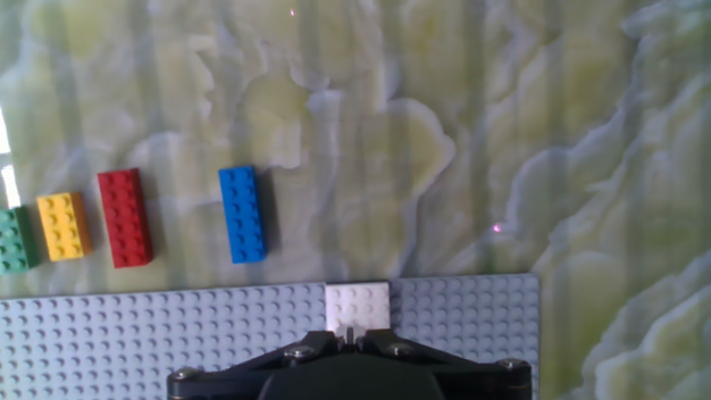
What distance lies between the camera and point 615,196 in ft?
0.877

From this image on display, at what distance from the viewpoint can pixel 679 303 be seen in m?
0.278

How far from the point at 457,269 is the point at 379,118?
0.089 m

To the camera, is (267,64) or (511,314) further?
(511,314)

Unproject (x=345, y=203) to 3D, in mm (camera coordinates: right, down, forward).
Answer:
(-5, 2, 264)

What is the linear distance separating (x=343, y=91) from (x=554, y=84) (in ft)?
0.348

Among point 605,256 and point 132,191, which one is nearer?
point 132,191

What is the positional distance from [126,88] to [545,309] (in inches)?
9.56

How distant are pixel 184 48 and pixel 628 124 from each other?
8.87 inches

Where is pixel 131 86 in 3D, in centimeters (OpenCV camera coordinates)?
(-10.9, -5.5, 25.2)

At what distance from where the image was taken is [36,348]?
0.872 ft

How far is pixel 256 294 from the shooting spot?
0.266m

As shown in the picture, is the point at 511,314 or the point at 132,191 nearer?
the point at 132,191

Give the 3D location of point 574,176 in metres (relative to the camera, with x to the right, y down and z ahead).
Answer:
(0.113, -0.012, 0.265)

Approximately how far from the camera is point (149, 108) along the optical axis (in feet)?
0.831

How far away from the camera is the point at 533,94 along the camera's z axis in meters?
0.258

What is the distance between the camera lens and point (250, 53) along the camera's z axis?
0.823 ft

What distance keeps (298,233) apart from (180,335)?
8.2cm

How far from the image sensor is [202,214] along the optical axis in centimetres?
26.2

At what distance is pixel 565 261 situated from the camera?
27.2 centimetres

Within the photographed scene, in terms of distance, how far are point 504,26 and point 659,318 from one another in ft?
0.582
